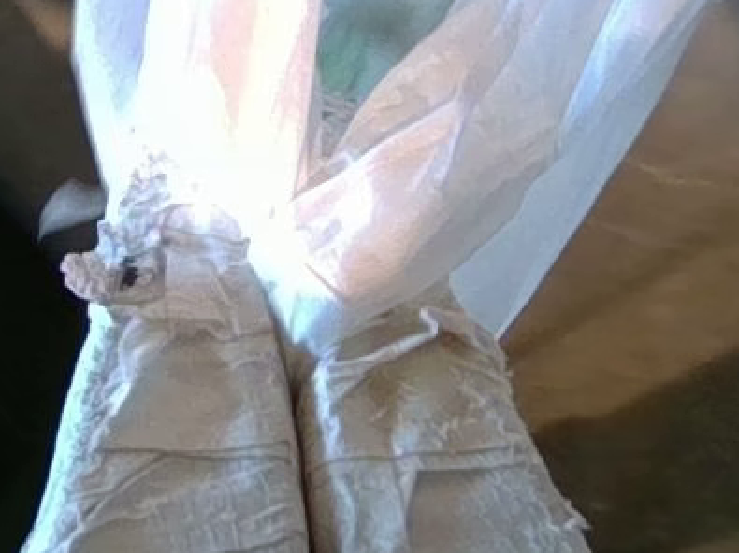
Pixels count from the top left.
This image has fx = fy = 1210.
Point x=719, y=85 appears at a camera distance of 567 mm.
The distance between the lens and point x=670, y=342 is 659 mm.
Relative to the camera, point x=698, y=141 sits at a depth of 585 mm.
The photo places point x=710, y=432 at a depth of 694 mm.
The depth of point x=21, y=197 is 638 mm.
The camera sees point x=590, y=456 at a depth of 715 mm.
